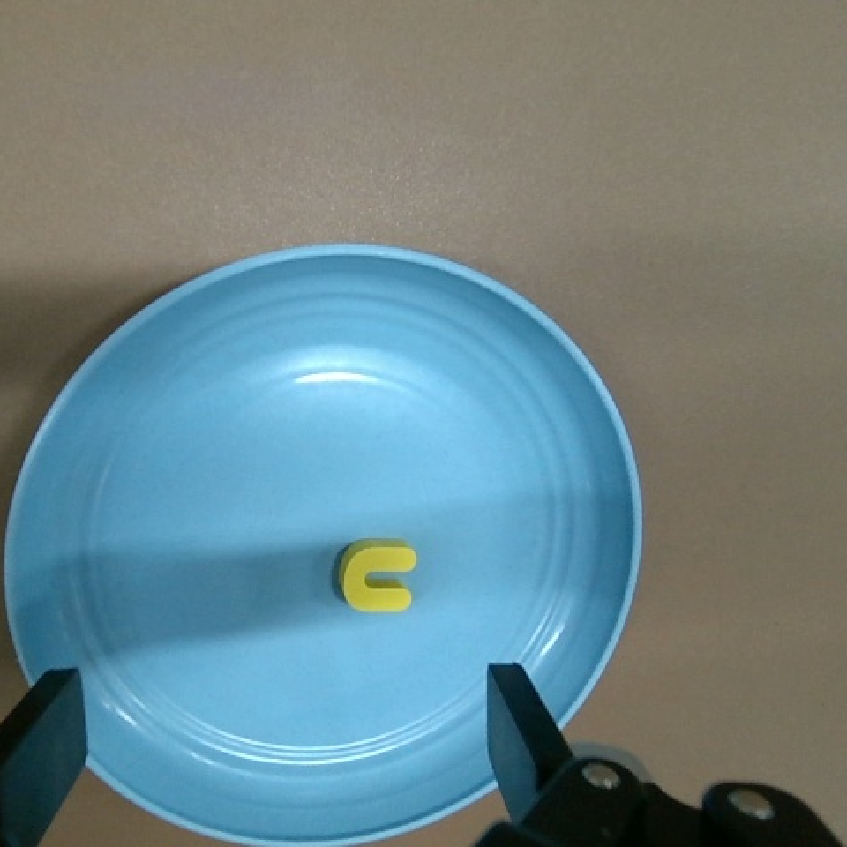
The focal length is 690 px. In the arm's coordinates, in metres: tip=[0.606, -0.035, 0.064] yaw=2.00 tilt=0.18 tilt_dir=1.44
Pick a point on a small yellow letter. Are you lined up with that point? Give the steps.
Small yellow letter: at (357, 579)
Where the gripper would land: (267, 569)
Gap right in the image ≈ 0.029 m
Gap up in the image ≈ -0.003 m
Image right, in the arm's axes = (cos(yaw), sin(yaw)) = (cos(2.00), sin(2.00)) = (-0.416, 0.909)
Image up, in the arm's axes = (-sin(yaw), cos(yaw)) = (-0.909, -0.416)
Move = gap right × image right + gap up × image up = 0.029 × (-0.416, 0.909) + (-0.003) × (-0.909, -0.416) = (-0.009, 0.028) m
Goal = tip + move = (0.606, -0.035) + (-0.009, 0.028) = (0.597, -0.007) m
Distance to move = √((-0.009)² + 0.028²) = 0.029 m
Lined up (within 0.02 m)? 0.029 ≥ 0.02, so no
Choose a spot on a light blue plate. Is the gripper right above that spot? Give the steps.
Light blue plate: at (170, 440)
Where the gripper would land: (267, 569)
Gap right in the image ≈ -0.028 m
Gap up in the image ≈ 0.046 m
Image right, in the arm's axes = (cos(yaw), sin(yaw)) = (cos(2.00), sin(2.00)) = (-0.416, 0.909)
Image up, in the arm's axes = (-sin(yaw), cos(yaw)) = (-0.909, -0.416)
Move = gap right × image right + gap up × image up = -0.028 × (-0.416, 0.909) + 0.046 × (-0.909, -0.416) = (-0.030, -0.045) m
Goal = tip + move = (0.606, -0.035) + (-0.030, -0.045) = (0.576, -0.080) m
Distance to move = √((-0.030)² + (-0.045)²) = 0.054 m
Lined up (within 0.02 m)? 0.054 ≥ 0.02, so no
